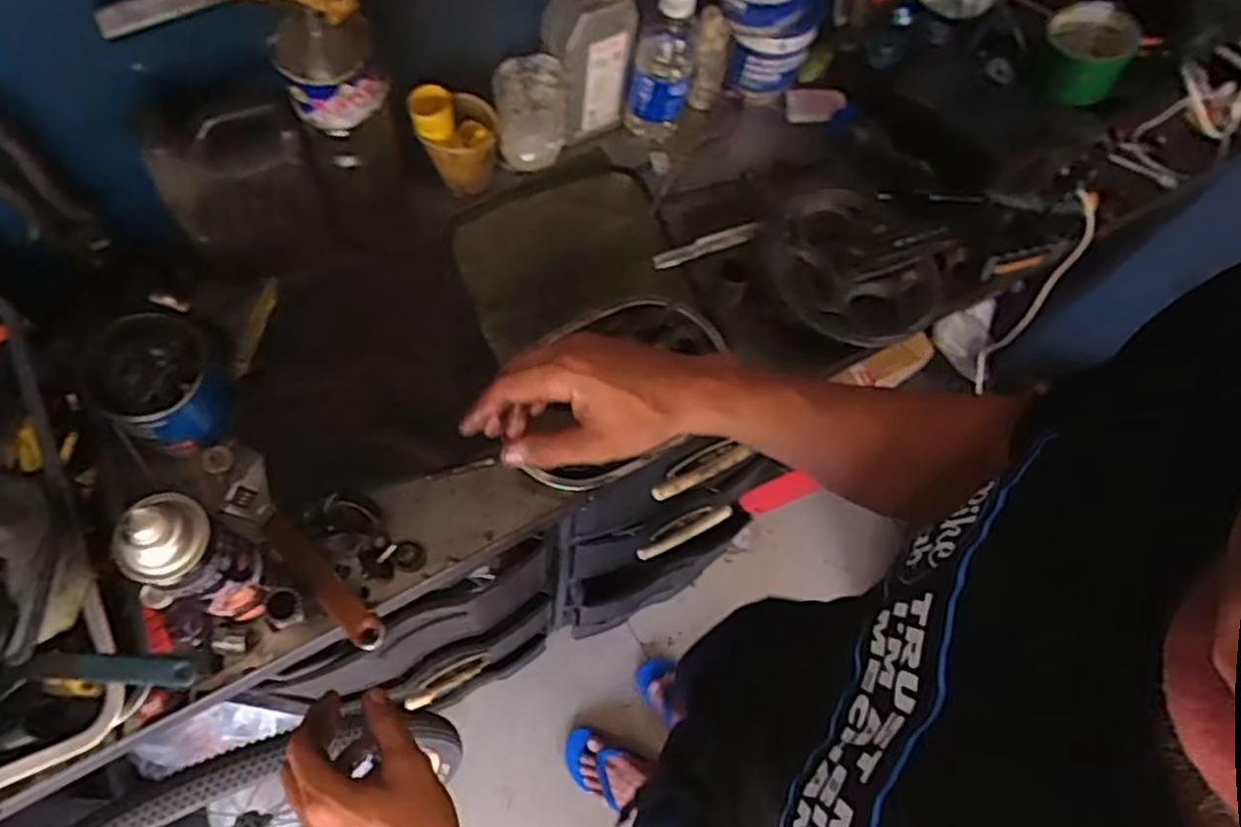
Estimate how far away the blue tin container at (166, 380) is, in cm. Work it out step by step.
Edge pixels: (81, 379), (230, 379)
True span ≈ 13.0 cm
Apparent span = 230 - 81 = 149 px
Focal length ≈ 740 px
Depth = focal length * true span / apparent span = 740 * 13.0 / 149 = 64.6 cm
